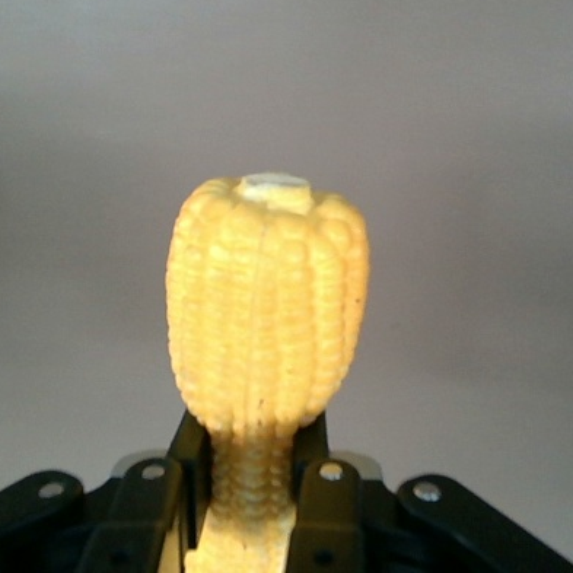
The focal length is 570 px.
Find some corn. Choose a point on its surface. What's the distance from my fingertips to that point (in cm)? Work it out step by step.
Where the fingertips would meet: pixel (259, 430), depth ≈ 16.4 cm
Corn: pixel (269, 251), depth ≈ 12.2 cm
Ahead = object depth - fingertip depth = 12.2 - 16.4 = -4.2 cm
Right of the fingertips ≈ 0.5 cm
Down from the fingertips ≈ -5.4 cm
Distance = sqrt(ahead^2 + right^2 + down^2) = sqrt((-4.2)^2 + 0.5^2 + (-5.4)^2) = 6.9 cm
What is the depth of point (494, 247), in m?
0.426
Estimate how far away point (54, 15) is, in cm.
42.0
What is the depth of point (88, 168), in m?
0.455
